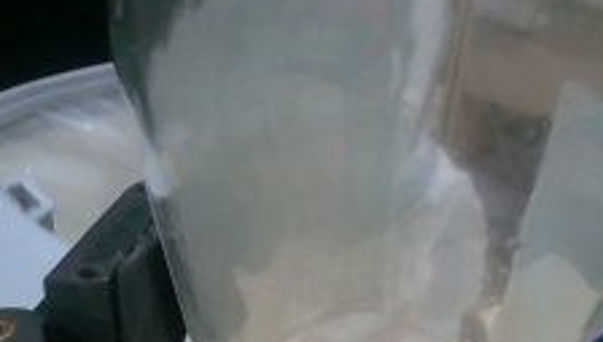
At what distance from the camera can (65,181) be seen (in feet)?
0.993

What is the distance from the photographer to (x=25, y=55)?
1.167 meters

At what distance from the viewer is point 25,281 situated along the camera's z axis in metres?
0.185

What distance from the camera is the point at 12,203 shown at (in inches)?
8.35

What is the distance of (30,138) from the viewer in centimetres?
29.6

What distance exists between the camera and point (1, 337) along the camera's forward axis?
0.065 metres

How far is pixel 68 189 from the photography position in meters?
0.301

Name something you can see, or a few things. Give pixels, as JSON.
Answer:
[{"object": "clear bottle", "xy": [432, 152]}]

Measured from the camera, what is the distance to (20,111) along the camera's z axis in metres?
0.289
